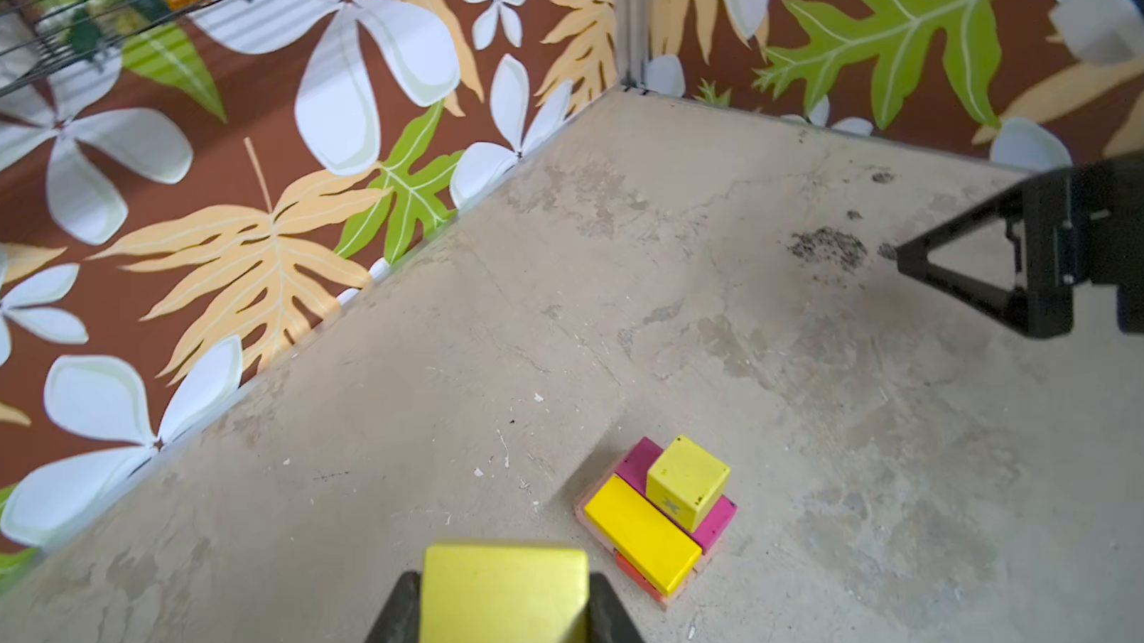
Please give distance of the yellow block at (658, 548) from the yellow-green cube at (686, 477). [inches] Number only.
1.6
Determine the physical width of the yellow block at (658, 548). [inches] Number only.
1.1
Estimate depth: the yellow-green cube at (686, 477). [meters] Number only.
0.241
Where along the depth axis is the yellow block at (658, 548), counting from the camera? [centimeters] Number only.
25.3
